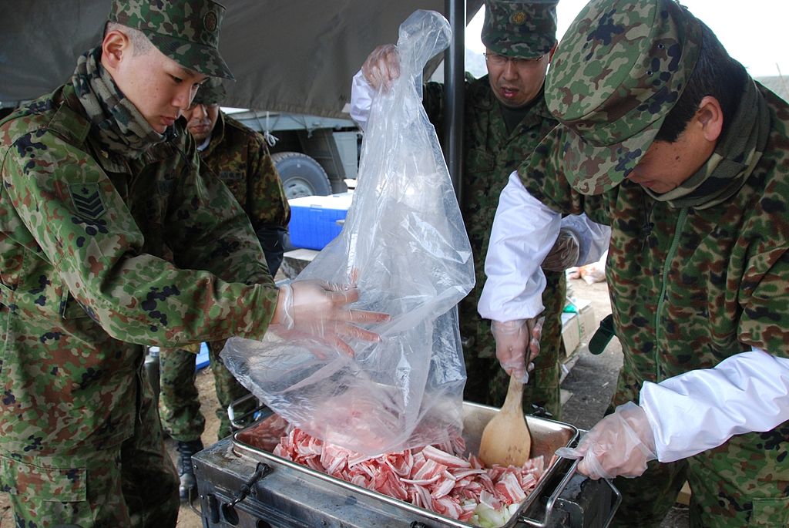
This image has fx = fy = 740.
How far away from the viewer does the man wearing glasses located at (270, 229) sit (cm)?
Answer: The depth is 243.9 cm.
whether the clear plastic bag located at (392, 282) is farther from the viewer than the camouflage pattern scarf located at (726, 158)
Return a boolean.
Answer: True
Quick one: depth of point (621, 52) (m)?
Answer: About 1.126 m from the camera.
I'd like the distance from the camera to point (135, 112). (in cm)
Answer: It's 136.6 cm away.
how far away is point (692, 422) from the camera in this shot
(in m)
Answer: About 1.172 m.
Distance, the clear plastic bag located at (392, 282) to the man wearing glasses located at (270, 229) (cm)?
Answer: About 111.2 cm, straight-line.
